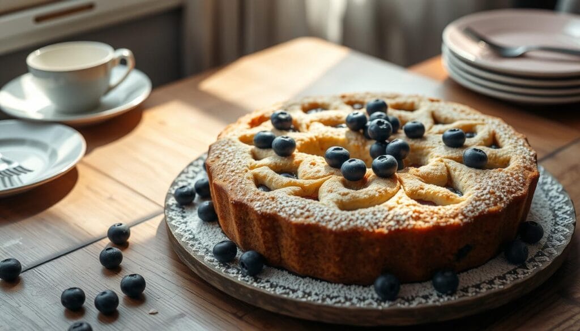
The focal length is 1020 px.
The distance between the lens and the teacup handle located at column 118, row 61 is 42.0 in.
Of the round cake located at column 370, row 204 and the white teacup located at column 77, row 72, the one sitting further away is the white teacup.
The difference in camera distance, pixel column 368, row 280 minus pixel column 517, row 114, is -12.0 in.
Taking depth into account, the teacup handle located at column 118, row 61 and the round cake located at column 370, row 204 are 15.5 in apart.
